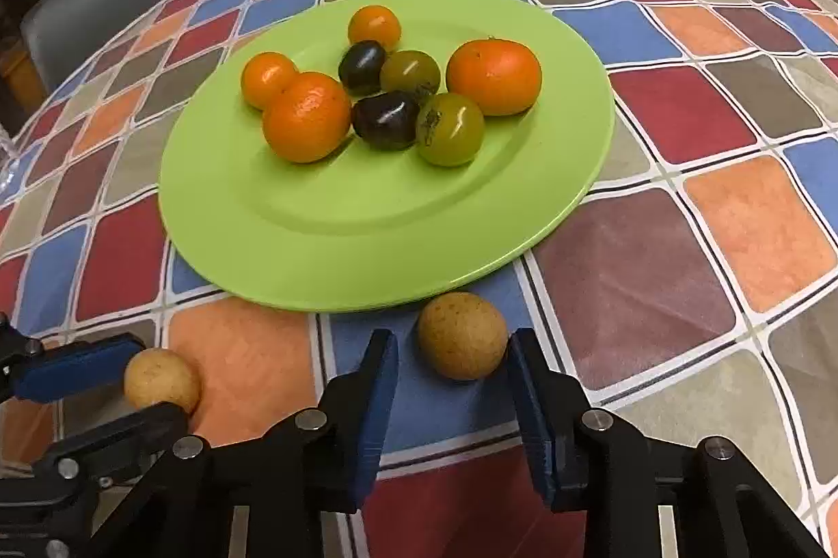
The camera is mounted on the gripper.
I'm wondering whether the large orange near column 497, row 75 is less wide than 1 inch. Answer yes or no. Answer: no
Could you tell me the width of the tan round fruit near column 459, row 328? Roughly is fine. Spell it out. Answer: one inch
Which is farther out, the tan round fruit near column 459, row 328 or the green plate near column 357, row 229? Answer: the green plate
